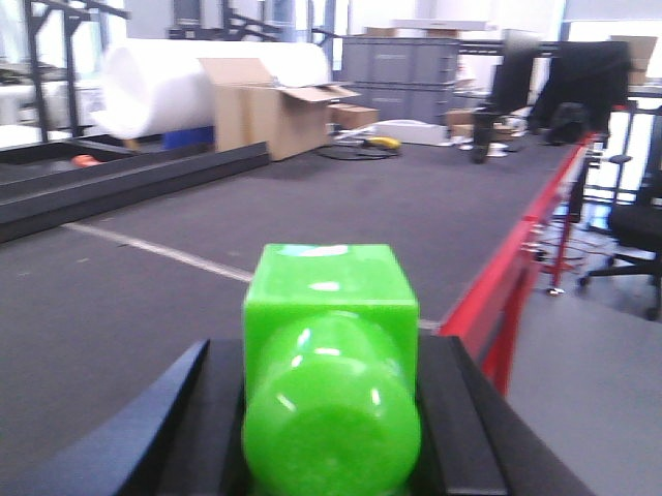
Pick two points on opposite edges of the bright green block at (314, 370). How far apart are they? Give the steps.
Actual span ≈ 3.1 cm
Edges: (245, 370), (415, 370)
Span in pixels = 415 − 245 = 170 px
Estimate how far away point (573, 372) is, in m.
2.756
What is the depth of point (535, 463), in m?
0.078
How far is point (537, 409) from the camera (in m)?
2.476
